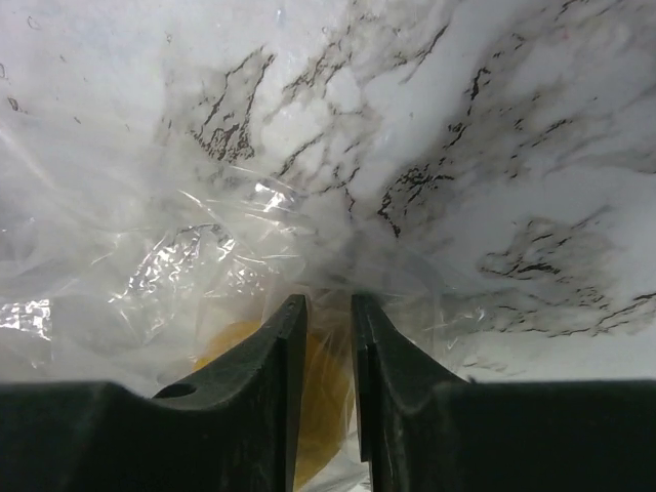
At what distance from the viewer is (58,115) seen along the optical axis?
5.99 inches

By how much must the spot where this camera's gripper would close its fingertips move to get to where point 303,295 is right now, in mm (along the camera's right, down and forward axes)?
(-9, -3, 0)

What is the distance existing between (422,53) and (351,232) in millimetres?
55

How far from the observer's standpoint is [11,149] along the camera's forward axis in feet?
0.59

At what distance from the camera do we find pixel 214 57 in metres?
0.12

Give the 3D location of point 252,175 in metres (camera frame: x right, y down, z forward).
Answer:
(-0.022, -0.021, 0.135)

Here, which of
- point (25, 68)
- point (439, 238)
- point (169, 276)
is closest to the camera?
point (439, 238)

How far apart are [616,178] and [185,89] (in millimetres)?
112

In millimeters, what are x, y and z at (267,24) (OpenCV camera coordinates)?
(-14, -52, 105)

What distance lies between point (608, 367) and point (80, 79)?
0.18m

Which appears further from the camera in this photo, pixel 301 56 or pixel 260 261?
pixel 260 261

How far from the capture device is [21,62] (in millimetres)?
144

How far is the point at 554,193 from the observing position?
102mm

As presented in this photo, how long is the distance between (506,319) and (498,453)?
0.361 feet

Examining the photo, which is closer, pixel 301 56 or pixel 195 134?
pixel 301 56

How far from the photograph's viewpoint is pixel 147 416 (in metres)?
0.04

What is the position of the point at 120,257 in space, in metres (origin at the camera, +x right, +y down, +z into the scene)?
(-0.086, 0.005, 0.188)

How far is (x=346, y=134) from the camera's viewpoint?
11.5cm

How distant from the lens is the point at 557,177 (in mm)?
100

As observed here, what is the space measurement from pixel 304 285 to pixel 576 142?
9.4cm

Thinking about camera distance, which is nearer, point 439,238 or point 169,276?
point 439,238

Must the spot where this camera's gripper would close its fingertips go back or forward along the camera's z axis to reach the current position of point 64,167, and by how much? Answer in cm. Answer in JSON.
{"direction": "forward", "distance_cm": 2.5}

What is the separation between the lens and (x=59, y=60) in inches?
5.41

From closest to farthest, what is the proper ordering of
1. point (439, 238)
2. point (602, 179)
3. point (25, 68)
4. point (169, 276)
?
point (602, 179) → point (439, 238) → point (25, 68) → point (169, 276)

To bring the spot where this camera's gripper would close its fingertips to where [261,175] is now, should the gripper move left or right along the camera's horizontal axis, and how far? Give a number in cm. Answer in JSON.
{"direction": "left", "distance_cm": 2.1}

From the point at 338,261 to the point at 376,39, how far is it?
0.225ft

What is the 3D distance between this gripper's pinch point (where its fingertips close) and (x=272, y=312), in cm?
2.9
